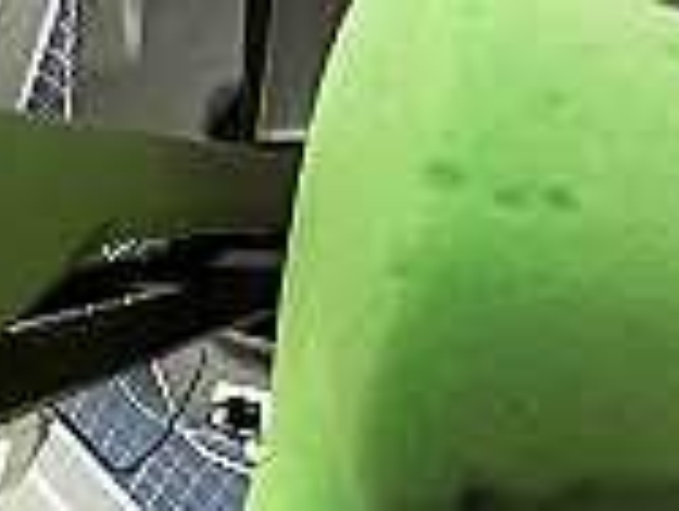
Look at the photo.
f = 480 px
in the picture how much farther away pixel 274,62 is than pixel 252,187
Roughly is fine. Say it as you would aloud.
Two hundred seventy-eight millimetres
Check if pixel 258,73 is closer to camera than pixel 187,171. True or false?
False
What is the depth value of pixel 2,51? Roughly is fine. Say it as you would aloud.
Eight hundred eighty-five millimetres
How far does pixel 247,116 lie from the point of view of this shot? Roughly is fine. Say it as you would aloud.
Four hundred thirty-eight millimetres
